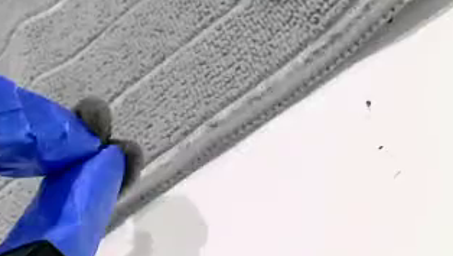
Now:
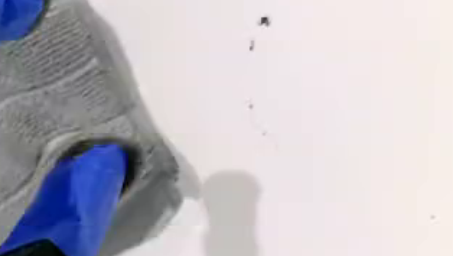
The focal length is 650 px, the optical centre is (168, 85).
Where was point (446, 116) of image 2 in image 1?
out of view
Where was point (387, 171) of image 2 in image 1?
out of view
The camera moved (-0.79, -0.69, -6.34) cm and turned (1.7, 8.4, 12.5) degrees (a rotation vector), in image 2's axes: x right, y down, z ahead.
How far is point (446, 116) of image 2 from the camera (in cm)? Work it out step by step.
In image 1: out of view, so can't triangulate
Depth ≈ 17.3 cm
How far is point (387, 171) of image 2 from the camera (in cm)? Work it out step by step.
In image 1: out of view, so can't triangulate
Depth ≈ 17.8 cm
